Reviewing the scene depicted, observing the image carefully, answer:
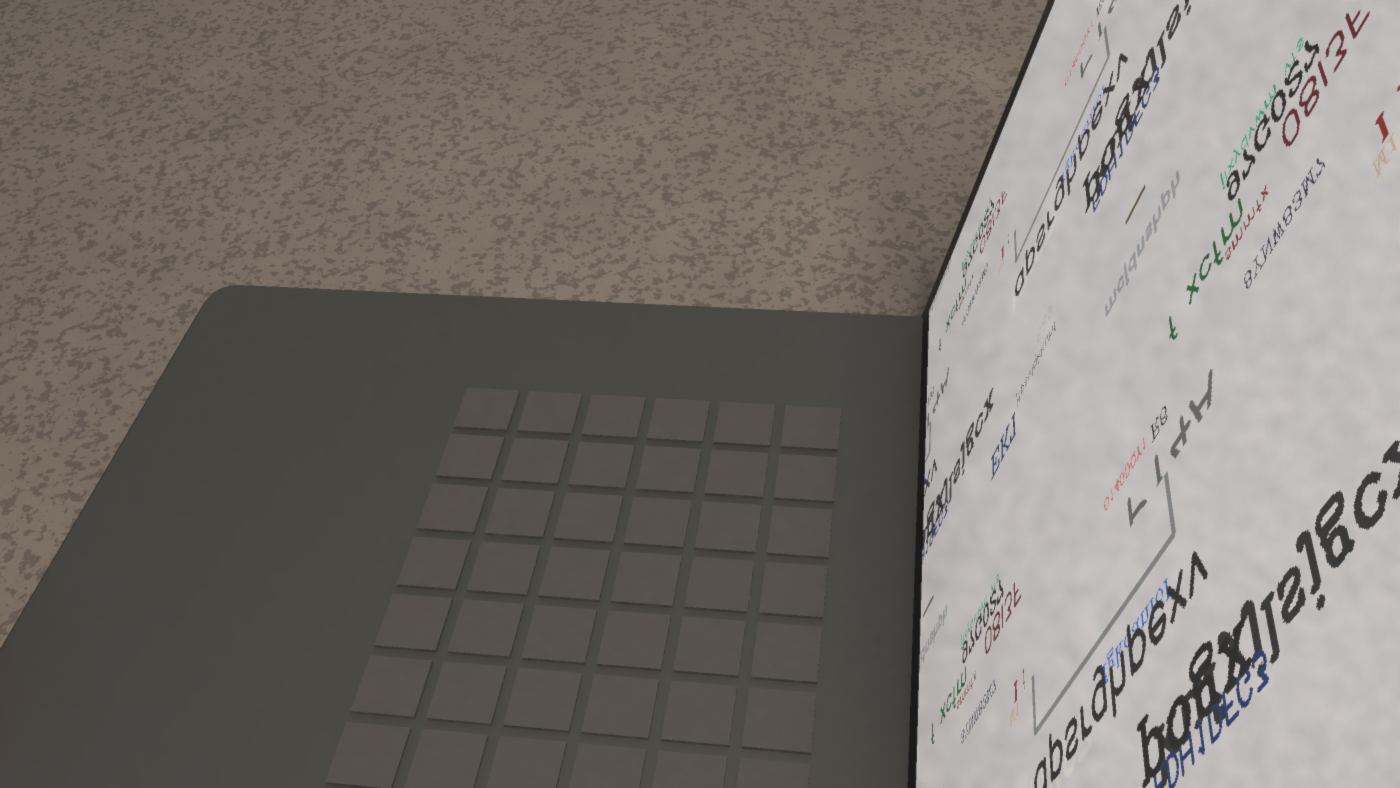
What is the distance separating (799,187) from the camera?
19.20 inches

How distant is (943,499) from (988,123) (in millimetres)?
222

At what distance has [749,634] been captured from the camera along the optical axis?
33.9cm

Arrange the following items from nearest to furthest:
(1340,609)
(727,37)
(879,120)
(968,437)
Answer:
(1340,609)
(968,437)
(879,120)
(727,37)

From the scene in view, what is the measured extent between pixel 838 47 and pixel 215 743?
1.187 ft

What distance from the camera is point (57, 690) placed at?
1.113ft

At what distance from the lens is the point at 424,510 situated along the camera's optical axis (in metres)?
0.37

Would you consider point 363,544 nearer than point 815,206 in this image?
Yes

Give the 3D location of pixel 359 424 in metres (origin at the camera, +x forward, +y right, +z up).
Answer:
(0.399, -0.100, -0.009)

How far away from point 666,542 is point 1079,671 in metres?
0.16

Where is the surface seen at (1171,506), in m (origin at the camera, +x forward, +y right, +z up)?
(0.190, 0.066, -0.016)

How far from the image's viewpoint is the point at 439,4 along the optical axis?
597 mm

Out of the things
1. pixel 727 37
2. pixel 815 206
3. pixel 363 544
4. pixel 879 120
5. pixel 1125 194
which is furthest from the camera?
pixel 727 37

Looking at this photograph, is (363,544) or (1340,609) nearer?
(1340,609)

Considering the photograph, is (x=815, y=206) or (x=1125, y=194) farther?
(x=815, y=206)

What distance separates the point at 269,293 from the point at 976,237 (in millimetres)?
229

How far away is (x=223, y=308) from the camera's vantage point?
440mm

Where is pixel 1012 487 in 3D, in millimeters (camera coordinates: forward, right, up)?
(274, 63, -19)

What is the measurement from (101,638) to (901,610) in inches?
8.04

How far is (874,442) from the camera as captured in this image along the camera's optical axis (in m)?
0.38

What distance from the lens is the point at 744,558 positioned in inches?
14.01

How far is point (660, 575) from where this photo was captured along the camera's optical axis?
352 mm
